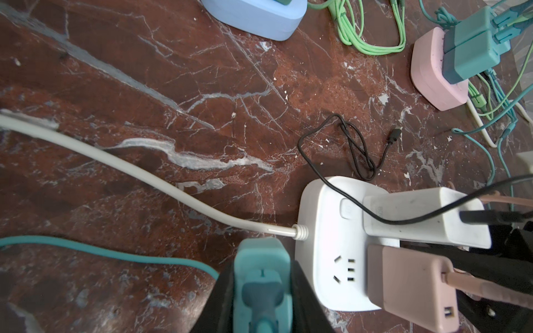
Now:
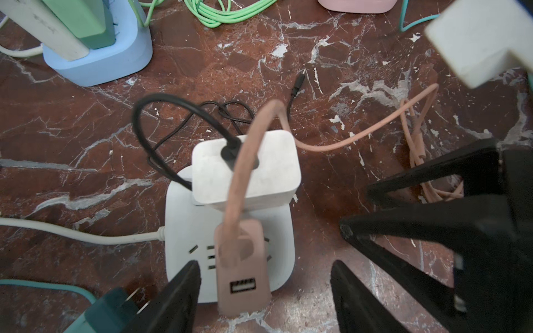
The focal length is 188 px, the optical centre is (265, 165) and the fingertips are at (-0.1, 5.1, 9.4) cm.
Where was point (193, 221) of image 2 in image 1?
[339, 232]
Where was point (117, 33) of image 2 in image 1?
out of view
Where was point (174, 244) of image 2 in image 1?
[322, 249]
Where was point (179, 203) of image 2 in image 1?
[330, 210]
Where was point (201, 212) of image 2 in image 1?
[345, 225]
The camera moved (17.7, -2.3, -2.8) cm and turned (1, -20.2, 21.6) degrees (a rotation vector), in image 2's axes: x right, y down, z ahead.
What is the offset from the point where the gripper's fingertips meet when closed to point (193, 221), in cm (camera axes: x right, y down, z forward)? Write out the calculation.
Same point in image 1: (339, 232)
Lens distortion: small
With the camera's turn undone = (339, 232) rotated by (-1, 20.2, -21.6) degrees = (461, 199)
Parallax in x = 461 - 193 = 268 px
Pixels from centre = 461 - 265 = 196 px
Depth = (focal length * move right - pixels from centre * move ahead) / parallax = (188 * 17.7 - 196 * (-2.8)) / 268 = (3327.6 - (-548.8)) / 268 = 3876.4 / 268 = 14.5 cm
Right of the camera: about -5.5 cm
Down from the camera: about 4.1 cm
From the fingertips = (right, down, depth) - fingertips = (-5.5, 4.1, 14.5) - (-0.1, 5.1, 9.4) = (-5.4, -1.0, 5.1) cm
Would closing now pinch that exact spot? no
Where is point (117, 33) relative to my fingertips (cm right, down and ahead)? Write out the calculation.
Same point in image 1: out of view, so can't triangulate
Depth: about 19.0 cm
Right of the camera: about -15.0 cm
Down from the camera: about -12.5 cm
From the fingertips = (right, down, depth) - fingertips = (-15.0, -12.5, 19.0) - (-0.1, 5.1, 9.4) = (-14.9, -17.6, 9.6) cm
Would closing now pinch that exact spot? no
